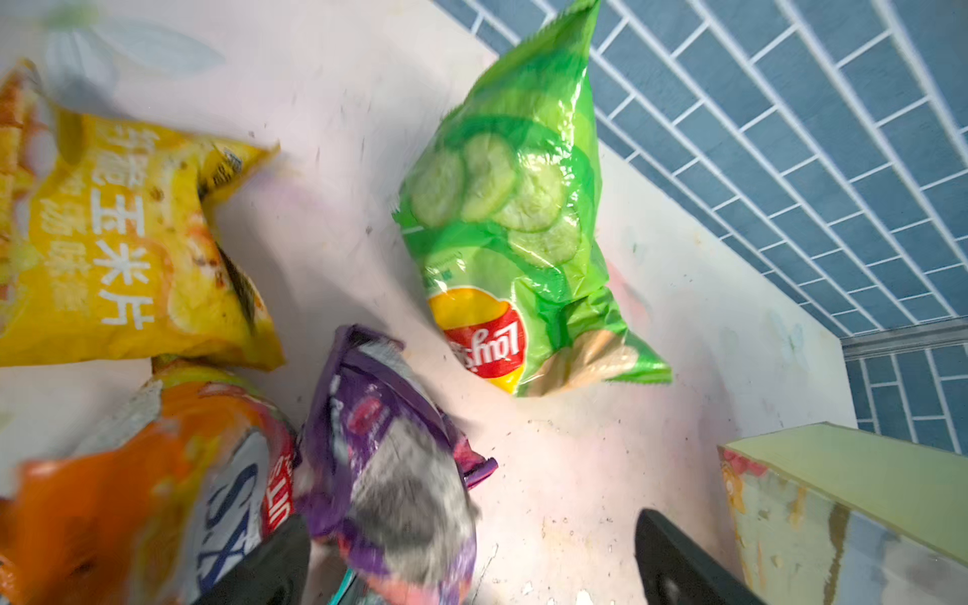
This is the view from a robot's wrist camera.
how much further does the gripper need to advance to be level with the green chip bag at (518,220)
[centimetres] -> ~10.1 centimetres
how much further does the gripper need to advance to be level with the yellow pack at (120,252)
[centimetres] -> ~6.9 centimetres
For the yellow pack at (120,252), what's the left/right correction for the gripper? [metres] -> left: 0.139 metres
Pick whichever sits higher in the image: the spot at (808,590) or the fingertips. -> the fingertips
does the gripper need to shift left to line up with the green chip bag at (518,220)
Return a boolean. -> false
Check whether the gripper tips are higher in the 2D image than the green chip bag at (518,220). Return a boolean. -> false
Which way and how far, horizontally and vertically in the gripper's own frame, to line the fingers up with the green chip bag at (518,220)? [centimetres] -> right: 2.1 centimetres / up: 5.6 centimetres
